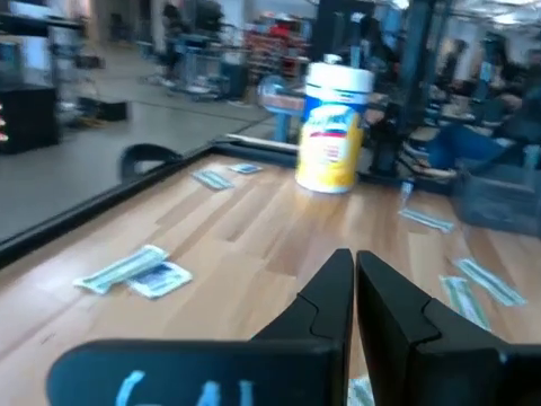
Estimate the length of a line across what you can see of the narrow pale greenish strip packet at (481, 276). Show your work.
Real size ≈ 9.4 cm
Edge pixels: (459, 259), (519, 305)
Apparent size = sqrt((519 - 459)^2 + (305 - 259)^2) = 76 px
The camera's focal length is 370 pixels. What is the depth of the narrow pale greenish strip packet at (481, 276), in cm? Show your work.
Depth = focal length * real size / apparent size = 370 * 9.4 / 76 = 45.8 cm
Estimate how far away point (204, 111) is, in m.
4.467
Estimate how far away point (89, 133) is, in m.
3.382
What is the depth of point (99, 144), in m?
3.133
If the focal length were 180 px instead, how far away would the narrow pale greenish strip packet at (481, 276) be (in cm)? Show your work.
Depth = focal length * real size / apparent size = 180 * 9.4 / 76 = 22.3 cm
